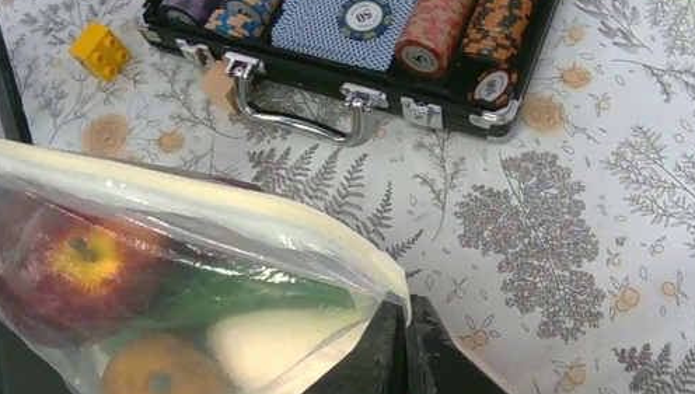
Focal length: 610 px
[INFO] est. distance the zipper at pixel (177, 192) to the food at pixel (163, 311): 49 millimeters.
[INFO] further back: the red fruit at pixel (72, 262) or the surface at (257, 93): The surface at (257, 93).
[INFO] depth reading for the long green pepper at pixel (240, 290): 199 millimeters.
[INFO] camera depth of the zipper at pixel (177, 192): 189 millimeters.
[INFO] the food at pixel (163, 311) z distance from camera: 214 millimeters.
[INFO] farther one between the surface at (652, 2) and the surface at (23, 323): The surface at (652, 2).
